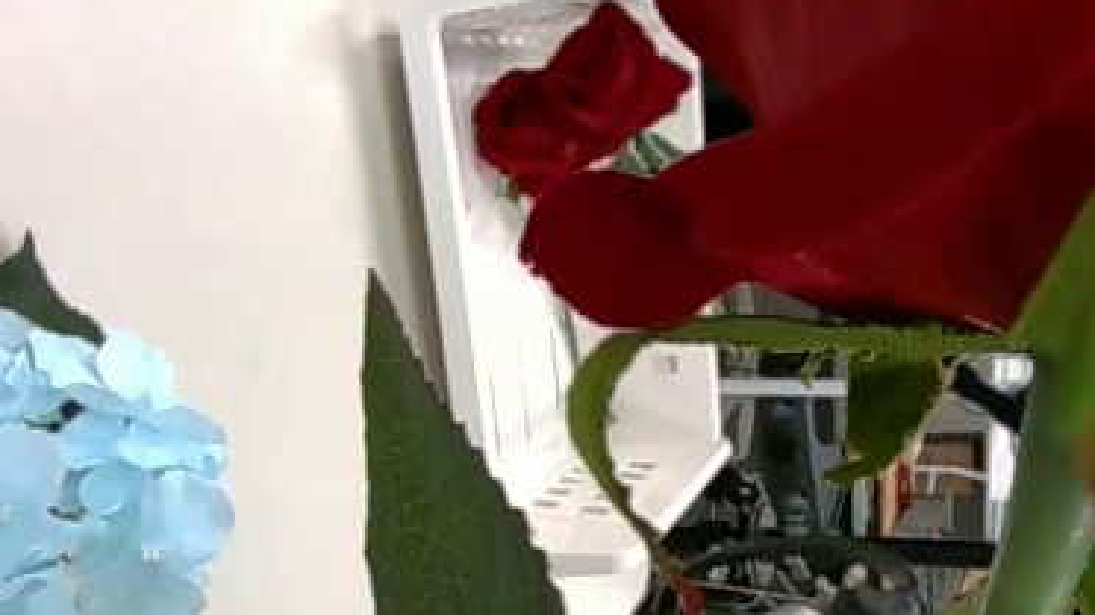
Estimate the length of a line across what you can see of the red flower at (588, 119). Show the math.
True size ≈ 7.2 cm
Edge pixels: (548, 65), (613, 152)
Apparent size = √((613 − 548)² + (152 − 65)²) = 109 px
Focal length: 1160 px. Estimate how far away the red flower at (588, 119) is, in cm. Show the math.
Depth = focal length × true size ÷ apparent size = 1160 × 7.2 ÷ 109 = 76.6 cm
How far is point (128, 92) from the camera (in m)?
0.48
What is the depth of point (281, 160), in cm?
58.2
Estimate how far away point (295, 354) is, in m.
0.60
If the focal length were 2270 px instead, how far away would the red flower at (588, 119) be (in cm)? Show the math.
Depth = focal length × true size ÷ apparent size = 2270 × 7.2 ÷ 109 = 149.9 cm
